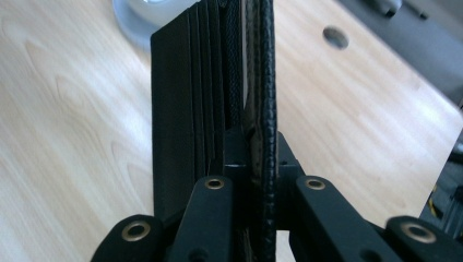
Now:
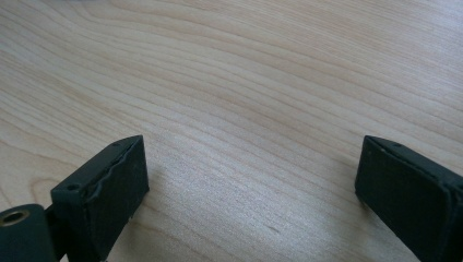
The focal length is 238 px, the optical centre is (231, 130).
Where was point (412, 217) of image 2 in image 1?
on the gripper
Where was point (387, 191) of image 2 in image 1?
on the gripper
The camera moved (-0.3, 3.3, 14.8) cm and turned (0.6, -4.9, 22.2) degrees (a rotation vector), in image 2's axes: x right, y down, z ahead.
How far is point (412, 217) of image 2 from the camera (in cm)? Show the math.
Match in image 1: it moves with the camera, so can't triangulate
Depth ~ 6.3 cm
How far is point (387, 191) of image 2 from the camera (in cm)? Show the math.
Match in image 1: it moves with the camera, so can't triangulate
Depth ~ 7.1 cm
